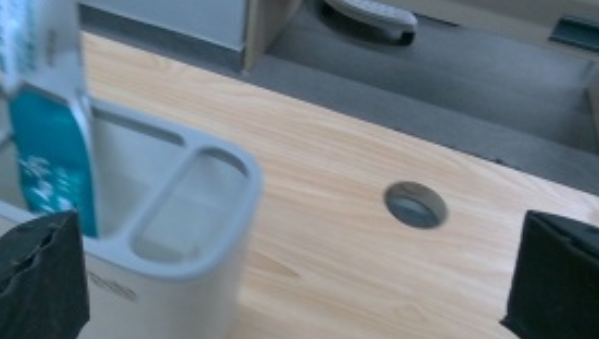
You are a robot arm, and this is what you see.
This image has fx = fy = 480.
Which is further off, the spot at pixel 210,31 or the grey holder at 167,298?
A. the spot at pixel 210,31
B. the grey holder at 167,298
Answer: A.
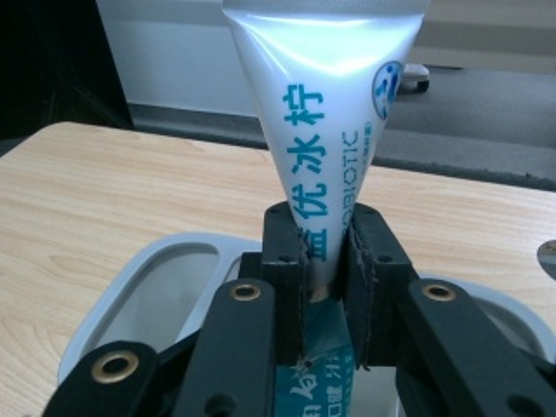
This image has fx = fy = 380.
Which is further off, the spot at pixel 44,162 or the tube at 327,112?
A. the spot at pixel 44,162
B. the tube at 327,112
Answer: A.
